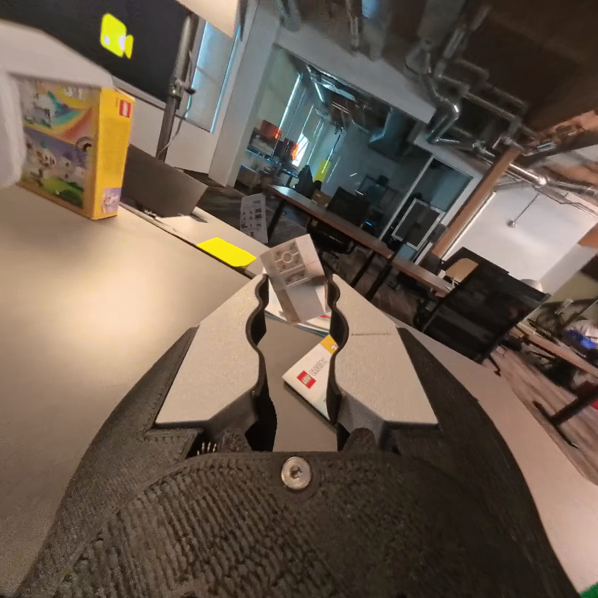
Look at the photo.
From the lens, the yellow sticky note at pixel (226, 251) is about 409 mm away.
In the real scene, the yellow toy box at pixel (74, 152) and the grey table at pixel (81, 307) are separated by 197 mm, point to point.
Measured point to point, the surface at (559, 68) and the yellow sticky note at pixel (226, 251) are 4868 mm apart.
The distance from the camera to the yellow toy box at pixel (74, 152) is 271 mm.
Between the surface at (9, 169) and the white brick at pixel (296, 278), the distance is 138 mm.
